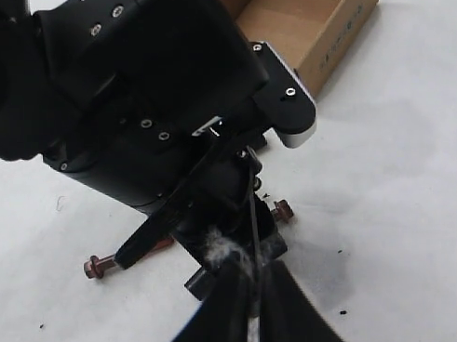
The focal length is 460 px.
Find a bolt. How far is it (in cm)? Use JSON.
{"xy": [283, 213], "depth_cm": 36.8}
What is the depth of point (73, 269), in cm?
40.1
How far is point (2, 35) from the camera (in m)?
0.153
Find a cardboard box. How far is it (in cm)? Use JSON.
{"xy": [310, 13], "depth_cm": 49.9}
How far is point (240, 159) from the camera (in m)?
0.261
